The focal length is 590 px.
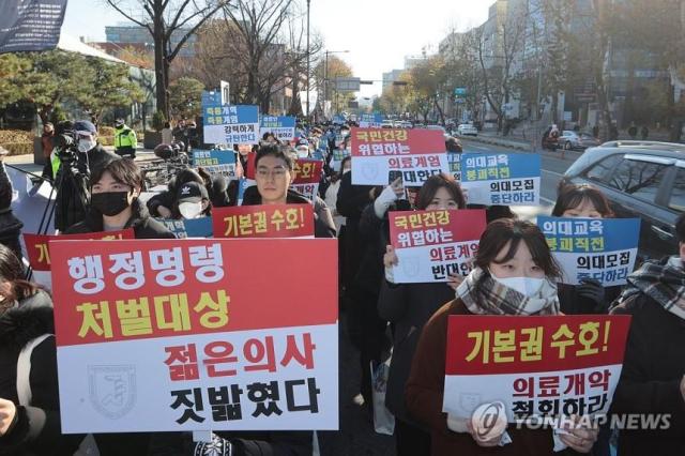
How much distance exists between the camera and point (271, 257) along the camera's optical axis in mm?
1817

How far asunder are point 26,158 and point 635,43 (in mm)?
28325

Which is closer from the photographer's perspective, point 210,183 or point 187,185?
point 187,185

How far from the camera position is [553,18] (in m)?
33.5

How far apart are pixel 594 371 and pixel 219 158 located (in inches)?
245

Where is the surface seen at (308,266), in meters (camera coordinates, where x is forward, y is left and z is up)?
(1.82, 0.10, -0.12)

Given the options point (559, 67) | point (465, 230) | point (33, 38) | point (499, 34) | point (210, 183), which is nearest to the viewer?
point (465, 230)

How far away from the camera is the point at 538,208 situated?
13953 millimetres

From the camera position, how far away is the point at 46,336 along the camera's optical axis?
2020 mm

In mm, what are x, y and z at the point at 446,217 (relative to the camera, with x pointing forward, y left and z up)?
(3051, -540, 53)

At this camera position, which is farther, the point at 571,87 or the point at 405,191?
the point at 571,87

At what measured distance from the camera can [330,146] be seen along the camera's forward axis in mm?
16953

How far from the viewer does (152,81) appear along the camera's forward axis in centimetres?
4238

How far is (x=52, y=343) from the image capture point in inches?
78.9

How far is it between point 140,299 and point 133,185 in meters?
1.71

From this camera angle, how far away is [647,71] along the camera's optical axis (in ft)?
152

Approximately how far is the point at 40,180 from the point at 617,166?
5.76 metres

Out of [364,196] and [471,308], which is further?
[364,196]

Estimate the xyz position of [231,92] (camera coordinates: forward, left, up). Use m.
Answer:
(40.88, 7.68, 9.38)

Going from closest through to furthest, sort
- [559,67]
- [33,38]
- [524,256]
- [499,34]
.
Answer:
[524,256] < [33,38] < [559,67] < [499,34]

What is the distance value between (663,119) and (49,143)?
4031cm

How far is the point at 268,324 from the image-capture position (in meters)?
1.84

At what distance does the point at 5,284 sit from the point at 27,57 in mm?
25400
